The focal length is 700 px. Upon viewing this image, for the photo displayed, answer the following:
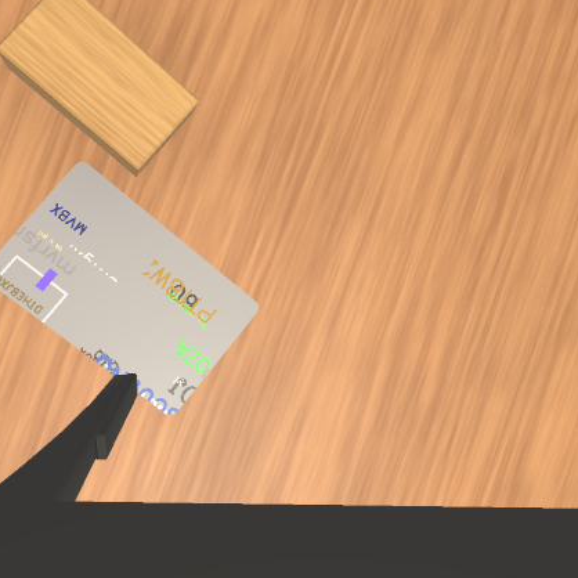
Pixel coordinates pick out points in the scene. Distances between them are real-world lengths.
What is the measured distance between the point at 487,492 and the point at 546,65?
7.28 inches

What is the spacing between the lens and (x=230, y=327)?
0.882 feet

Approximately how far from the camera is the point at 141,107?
0.228m

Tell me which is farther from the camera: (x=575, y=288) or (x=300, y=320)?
(x=575, y=288)

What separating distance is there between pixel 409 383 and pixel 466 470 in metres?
0.047

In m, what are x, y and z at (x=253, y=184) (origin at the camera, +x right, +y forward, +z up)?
(-0.014, 0.268, 0.040)

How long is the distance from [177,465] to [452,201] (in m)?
0.152

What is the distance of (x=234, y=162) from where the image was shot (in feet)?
0.871

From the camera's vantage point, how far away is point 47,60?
0.221 meters

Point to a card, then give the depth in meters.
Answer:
[122,288], 0.258 meters

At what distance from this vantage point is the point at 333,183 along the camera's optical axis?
27.5 centimetres

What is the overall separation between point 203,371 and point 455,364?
10.5 cm

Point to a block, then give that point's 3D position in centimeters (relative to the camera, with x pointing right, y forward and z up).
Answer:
[97,76], at (-6.2, 22.5, 6.8)

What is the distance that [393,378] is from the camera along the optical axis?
28.7 cm

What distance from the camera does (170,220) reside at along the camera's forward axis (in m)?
0.262

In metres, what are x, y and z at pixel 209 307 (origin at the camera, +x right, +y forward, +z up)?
(-0.030, 0.266, -0.007)

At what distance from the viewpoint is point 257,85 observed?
10.45 inches
